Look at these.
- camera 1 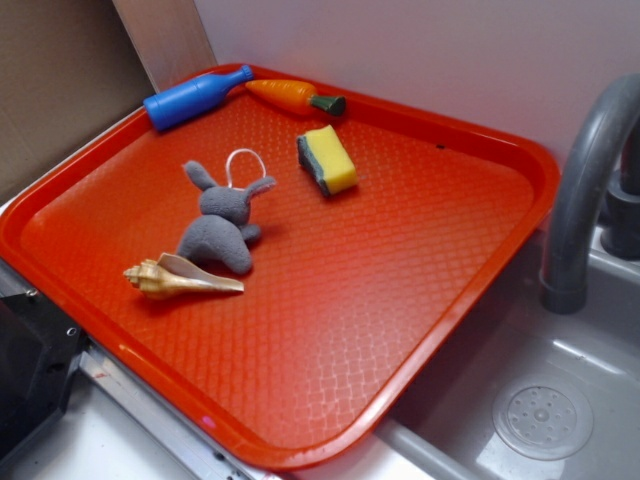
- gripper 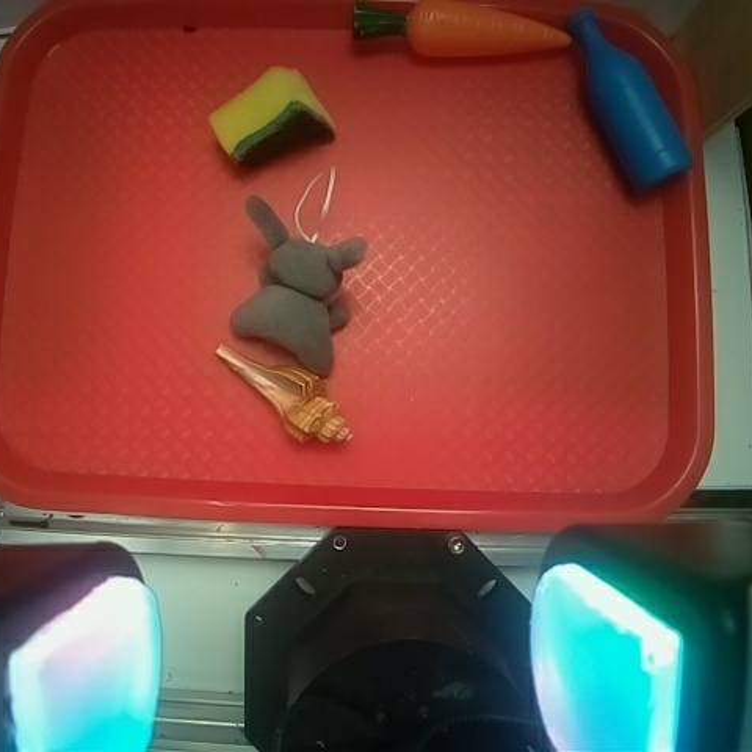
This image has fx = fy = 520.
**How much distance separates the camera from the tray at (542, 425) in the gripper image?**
Approx. 0.276 meters

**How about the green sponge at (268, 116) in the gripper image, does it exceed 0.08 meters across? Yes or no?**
No

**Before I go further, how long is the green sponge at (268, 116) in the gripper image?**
Approx. 0.054 meters

